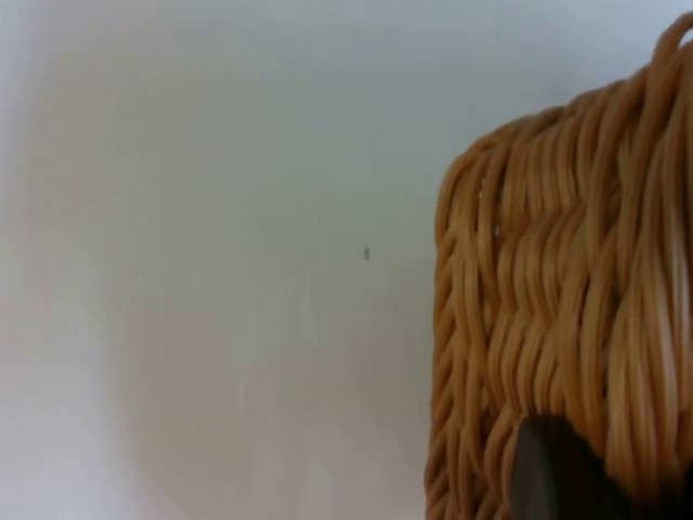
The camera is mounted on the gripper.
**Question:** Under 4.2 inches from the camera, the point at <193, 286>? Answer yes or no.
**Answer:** no

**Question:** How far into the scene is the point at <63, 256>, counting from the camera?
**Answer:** approx. 8.5 inches

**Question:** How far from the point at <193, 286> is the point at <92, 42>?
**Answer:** approx. 3.5 inches

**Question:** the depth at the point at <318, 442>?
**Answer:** approx. 9.7 inches

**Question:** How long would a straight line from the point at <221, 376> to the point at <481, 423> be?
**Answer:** approx. 4.5 inches

